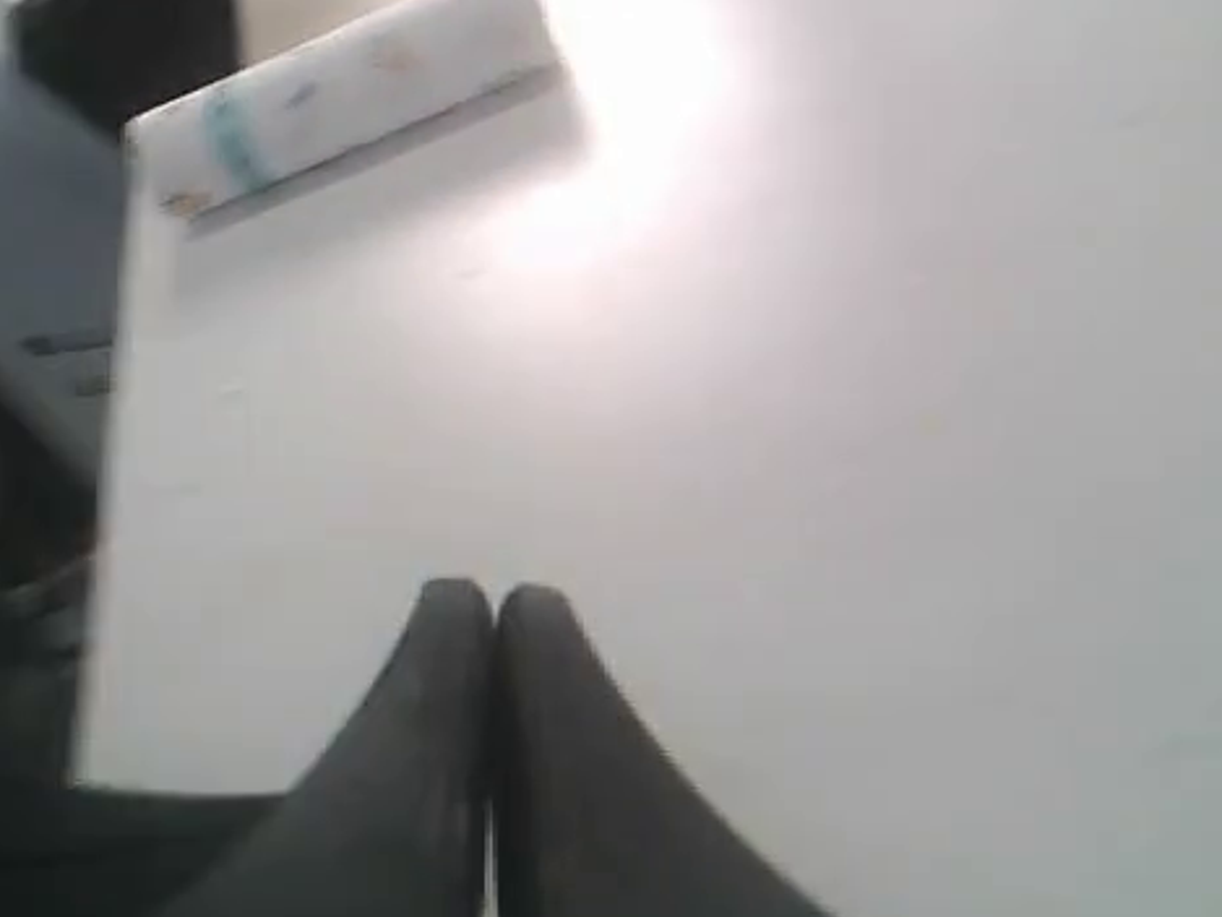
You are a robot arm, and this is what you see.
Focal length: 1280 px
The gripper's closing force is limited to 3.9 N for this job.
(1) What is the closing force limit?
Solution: 3.9 N
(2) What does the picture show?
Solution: A closed dark gripper points at a shiny white surface with a white piece bearing a teal stripe and small coloured marks near the top left.
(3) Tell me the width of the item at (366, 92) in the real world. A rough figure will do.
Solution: 7 cm
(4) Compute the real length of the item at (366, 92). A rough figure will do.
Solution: 25 cm
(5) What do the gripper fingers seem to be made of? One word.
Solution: Plastic
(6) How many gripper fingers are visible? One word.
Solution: Two
